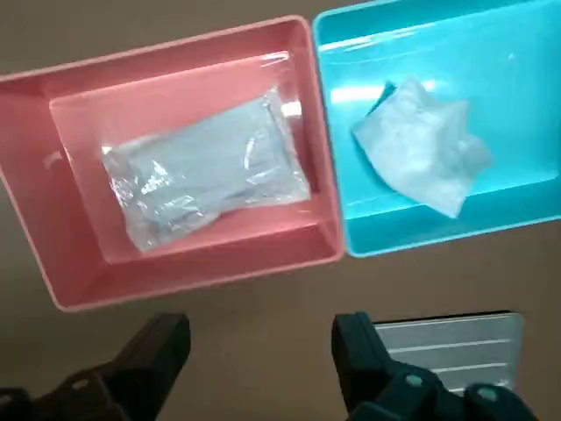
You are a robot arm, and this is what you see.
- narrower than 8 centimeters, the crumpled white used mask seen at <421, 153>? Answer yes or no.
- no
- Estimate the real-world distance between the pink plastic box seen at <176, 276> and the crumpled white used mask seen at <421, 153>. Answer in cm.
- The estimated distance from the crumpled white used mask seen at <421, 153> to the pink plastic box seen at <176, 276> is 32.0 centimeters.
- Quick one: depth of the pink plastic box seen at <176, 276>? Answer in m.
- The camera is separated from the pink plastic box seen at <176, 276> by 0.384 meters.
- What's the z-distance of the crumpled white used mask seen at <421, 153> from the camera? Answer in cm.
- The camera sees the crumpled white used mask seen at <421, 153> at a depth of 40.3 centimeters.
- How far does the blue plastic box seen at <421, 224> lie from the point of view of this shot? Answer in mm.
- The blue plastic box seen at <421, 224> has a depth from the camera of 399 millimeters.
